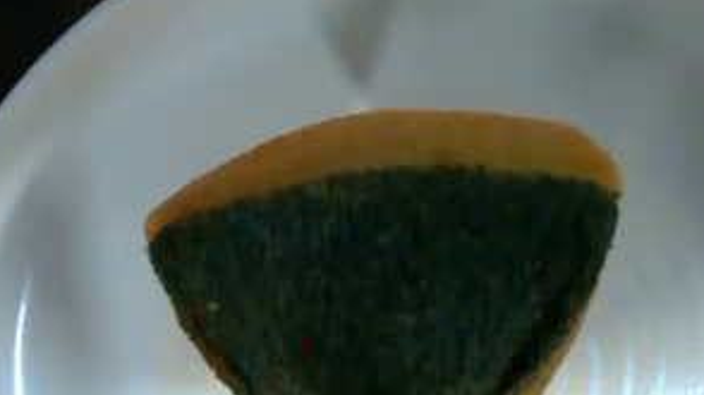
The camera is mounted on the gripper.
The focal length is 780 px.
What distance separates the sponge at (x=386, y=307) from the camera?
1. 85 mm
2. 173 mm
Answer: 1
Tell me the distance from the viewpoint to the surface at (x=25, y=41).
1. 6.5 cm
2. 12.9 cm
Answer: 2
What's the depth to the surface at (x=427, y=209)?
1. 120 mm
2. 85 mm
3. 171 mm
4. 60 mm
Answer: 2
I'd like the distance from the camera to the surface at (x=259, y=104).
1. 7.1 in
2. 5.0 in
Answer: 2
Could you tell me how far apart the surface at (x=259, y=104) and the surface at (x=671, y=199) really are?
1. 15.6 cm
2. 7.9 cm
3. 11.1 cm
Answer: 2
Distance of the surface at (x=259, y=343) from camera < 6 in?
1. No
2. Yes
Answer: 2
